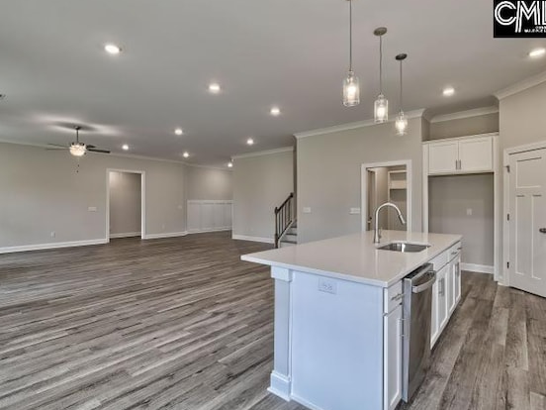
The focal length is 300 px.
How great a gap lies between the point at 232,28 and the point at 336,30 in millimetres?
969

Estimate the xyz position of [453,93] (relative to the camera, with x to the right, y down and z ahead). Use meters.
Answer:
(2.70, -1.67, 4.59)

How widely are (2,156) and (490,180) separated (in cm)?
1082

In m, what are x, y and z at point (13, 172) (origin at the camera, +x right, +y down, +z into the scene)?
(-6.70, -0.83, 7.41)

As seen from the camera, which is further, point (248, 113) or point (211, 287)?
point (248, 113)

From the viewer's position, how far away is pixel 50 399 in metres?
1.91

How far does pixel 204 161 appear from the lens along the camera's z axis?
11466mm

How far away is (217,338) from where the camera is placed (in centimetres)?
284

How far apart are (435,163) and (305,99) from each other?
8.49ft

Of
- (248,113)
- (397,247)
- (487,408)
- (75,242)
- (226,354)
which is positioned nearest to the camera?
(487,408)

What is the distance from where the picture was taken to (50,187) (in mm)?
8017

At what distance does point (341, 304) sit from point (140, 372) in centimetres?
164

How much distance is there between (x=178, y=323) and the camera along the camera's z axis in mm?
3166

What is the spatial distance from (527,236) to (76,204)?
1025 centimetres

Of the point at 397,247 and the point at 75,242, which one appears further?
the point at 75,242

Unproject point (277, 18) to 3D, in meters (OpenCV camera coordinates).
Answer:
(0.04, -1.64, 2.62)

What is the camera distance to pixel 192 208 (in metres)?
12.0

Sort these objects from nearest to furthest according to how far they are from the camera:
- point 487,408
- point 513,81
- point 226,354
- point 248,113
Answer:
point 487,408 → point 226,354 → point 513,81 → point 248,113

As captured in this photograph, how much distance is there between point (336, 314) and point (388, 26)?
258cm

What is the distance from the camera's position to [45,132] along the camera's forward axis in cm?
660

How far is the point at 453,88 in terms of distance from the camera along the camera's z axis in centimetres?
440

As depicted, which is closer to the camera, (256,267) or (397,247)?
(397,247)

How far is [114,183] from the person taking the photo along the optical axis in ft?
35.4
